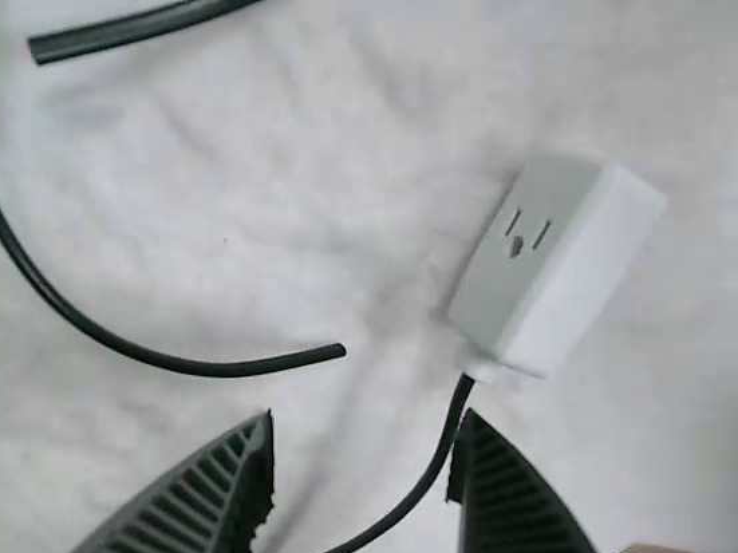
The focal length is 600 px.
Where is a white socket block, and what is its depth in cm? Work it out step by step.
Position in the image: (557, 261)
Edge pixels: (489, 225), (609, 295)
Size in the image = sqrt((609 - 489)^2 + (295 - 225)^2) = 139 px
True size ≈ 3.4 cm
Distance from the camera = focal length * true size / size in the image = 600 * 3.4 / 139 = 14.7 cm
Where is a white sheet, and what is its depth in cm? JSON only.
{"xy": [217, 201], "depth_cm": 15.2}
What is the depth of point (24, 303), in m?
0.16
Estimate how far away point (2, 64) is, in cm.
13.3
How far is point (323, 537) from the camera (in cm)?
21.5
